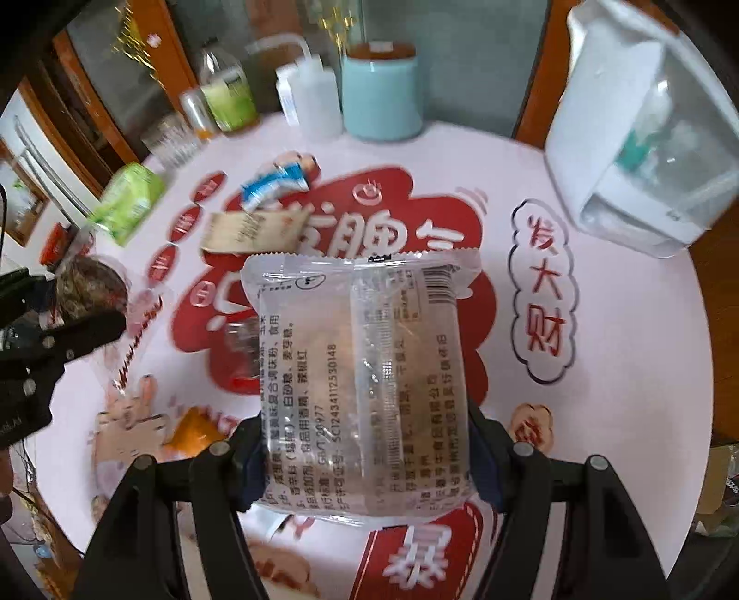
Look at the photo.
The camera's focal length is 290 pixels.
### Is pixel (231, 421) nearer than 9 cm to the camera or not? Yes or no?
No

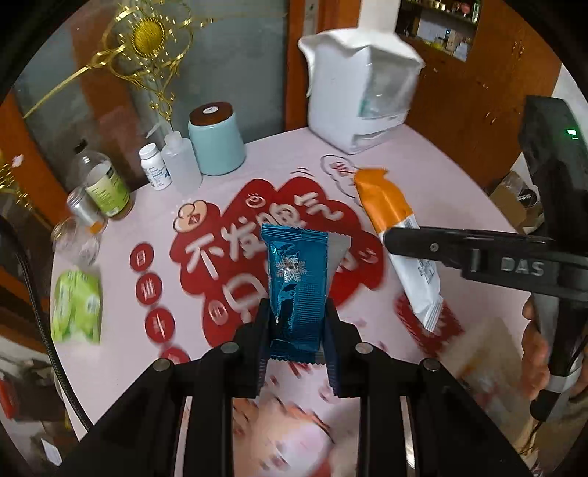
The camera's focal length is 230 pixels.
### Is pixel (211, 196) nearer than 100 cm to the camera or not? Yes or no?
Yes

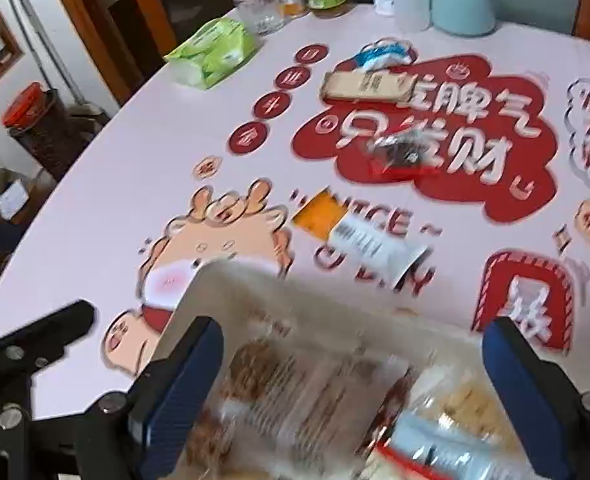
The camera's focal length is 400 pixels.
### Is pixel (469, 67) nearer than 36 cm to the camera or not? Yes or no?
No

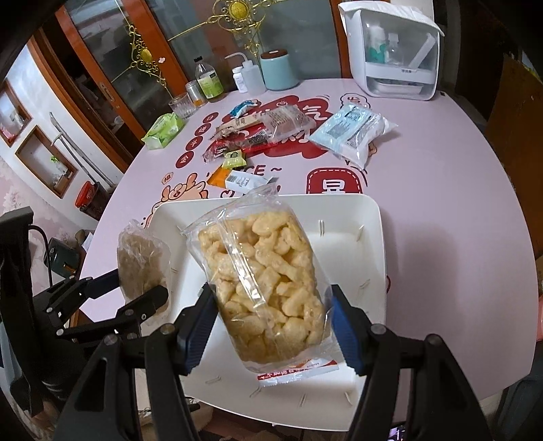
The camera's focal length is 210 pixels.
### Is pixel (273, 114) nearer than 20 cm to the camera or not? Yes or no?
No

